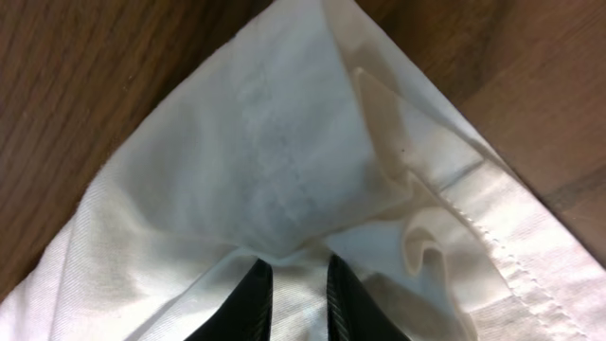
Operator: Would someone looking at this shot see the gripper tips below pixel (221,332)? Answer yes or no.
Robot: no
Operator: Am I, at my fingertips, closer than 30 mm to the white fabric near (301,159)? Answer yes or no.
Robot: no
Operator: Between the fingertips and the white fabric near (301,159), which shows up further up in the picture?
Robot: the white fabric near (301,159)
